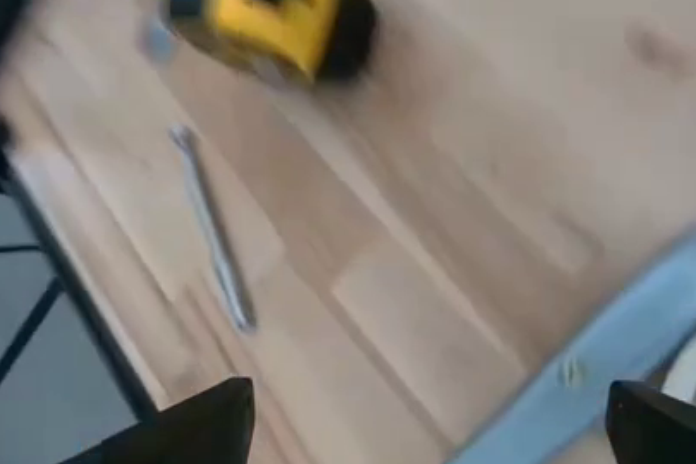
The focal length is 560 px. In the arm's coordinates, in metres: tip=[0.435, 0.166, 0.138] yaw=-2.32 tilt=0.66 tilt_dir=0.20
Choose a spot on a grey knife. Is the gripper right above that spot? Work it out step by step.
Grey knife: at (609, 365)
Going straight down, the gripper lands at: (576, 351)
Gap right in the picture ≈ 0.013 m
Gap up in the picture ≈ -0.005 m
Picture right, in the arm's axes = (cos(yaw), sin(yaw)) = (cos(-2.32), sin(-2.32)) = (-0.681, -0.732)
Picture up, in the arm's axes = (-sin(yaw), cos(yaw)) = (0.732, -0.681)
Move = gap right × picture right + gap up × picture up = 0.013 × (-0.681, -0.732) + (-0.005) × (0.732, -0.681) = (-0.013, -0.006) m
New position = tip + move = (0.435, 0.166) + (-0.013, -0.006) = (0.422, 0.160) m
Distance to move = √((-0.013)² + (-0.006)²) = 0.014 m
Lined up (within 0.02 m)? 0.014 < 0.02, so yes
